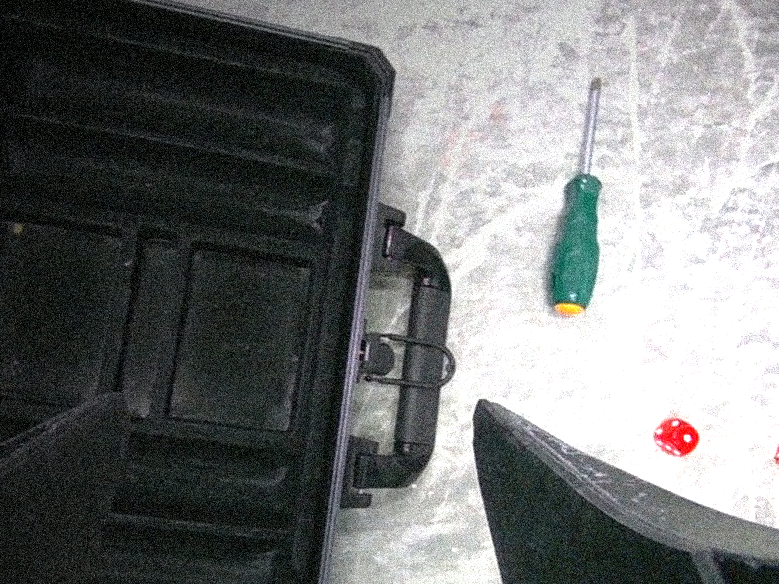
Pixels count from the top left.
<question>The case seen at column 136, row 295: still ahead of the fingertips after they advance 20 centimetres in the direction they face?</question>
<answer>No</answer>
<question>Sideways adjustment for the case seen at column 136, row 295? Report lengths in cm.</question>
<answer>Left by 9.4 centimetres</answer>
